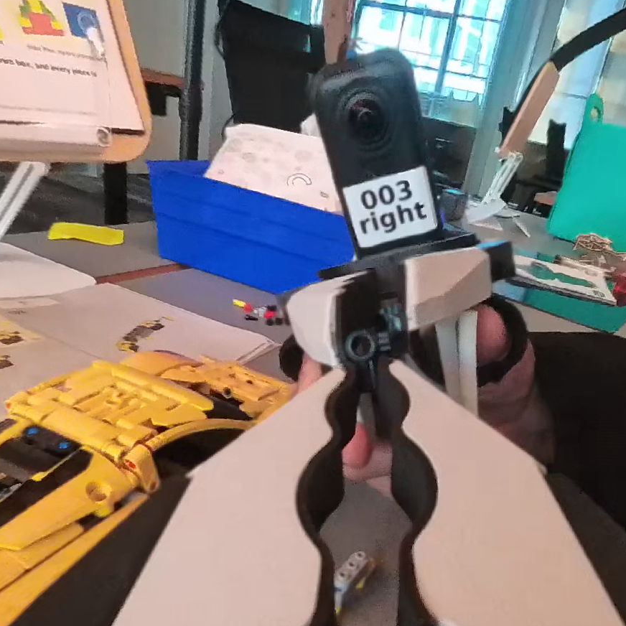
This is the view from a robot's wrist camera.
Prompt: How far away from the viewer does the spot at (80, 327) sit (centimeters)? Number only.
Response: 48.9

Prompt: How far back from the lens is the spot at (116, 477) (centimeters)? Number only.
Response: 22.3

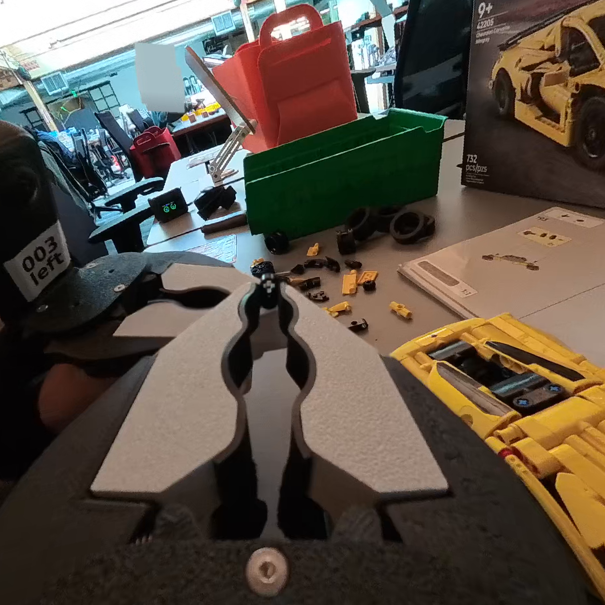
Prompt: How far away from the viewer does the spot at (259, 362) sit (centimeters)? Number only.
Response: 33.5

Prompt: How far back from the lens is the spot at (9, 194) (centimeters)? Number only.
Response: 15.3

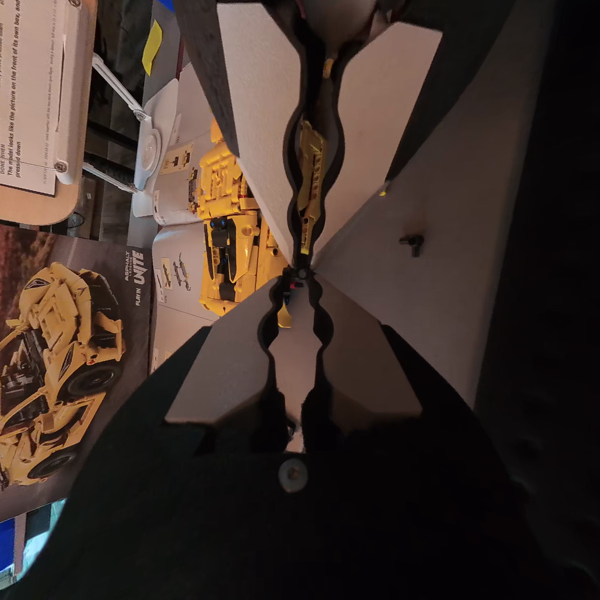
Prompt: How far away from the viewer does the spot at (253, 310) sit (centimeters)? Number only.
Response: 10.2

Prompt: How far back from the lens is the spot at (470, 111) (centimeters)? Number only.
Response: 15.8

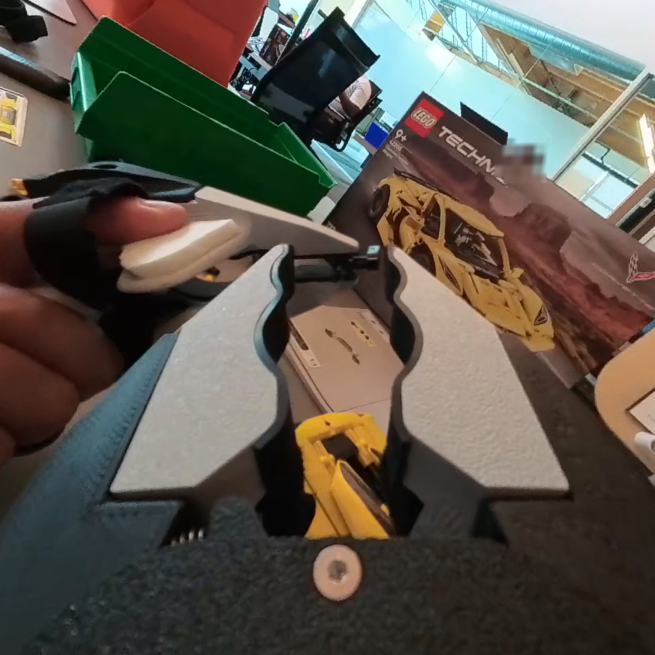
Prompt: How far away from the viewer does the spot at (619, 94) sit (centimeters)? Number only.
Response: 338.7

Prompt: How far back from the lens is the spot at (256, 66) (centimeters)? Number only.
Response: 303.8

